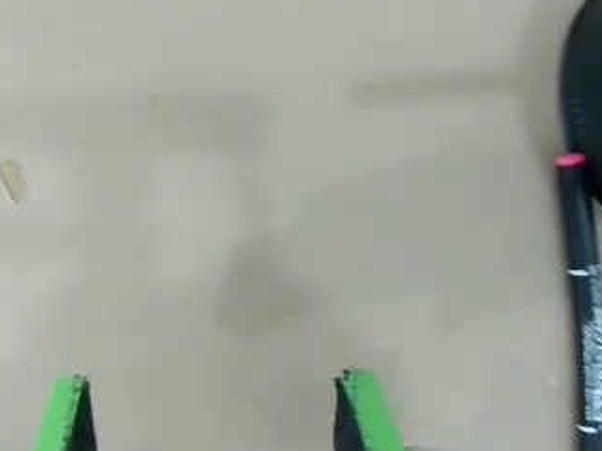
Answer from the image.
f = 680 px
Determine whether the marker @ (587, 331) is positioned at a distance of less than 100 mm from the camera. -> No
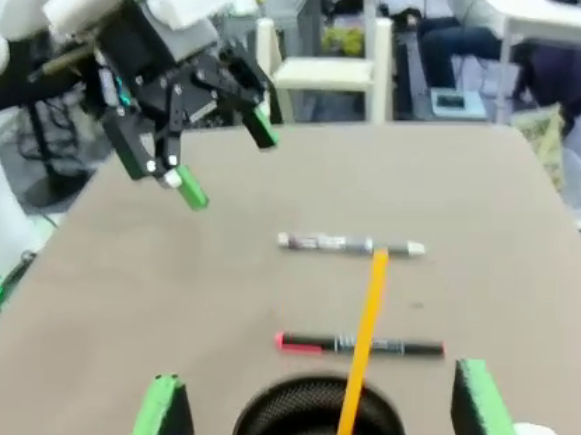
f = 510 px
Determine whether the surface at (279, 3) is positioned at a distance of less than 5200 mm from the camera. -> Yes
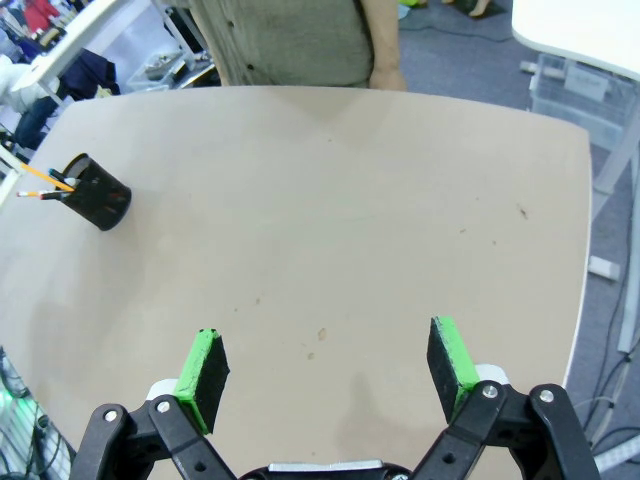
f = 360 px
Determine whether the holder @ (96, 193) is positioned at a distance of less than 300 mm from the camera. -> No
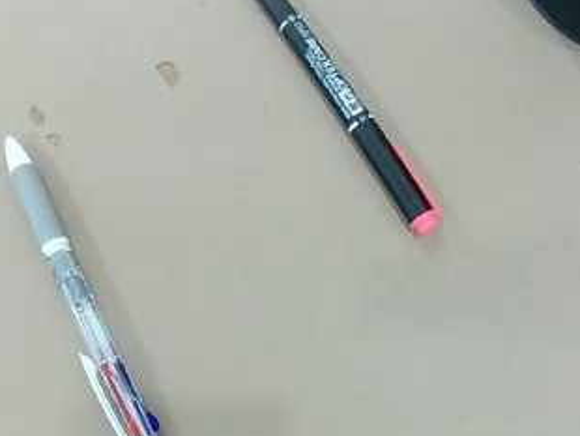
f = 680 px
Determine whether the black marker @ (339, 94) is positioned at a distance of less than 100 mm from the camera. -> No
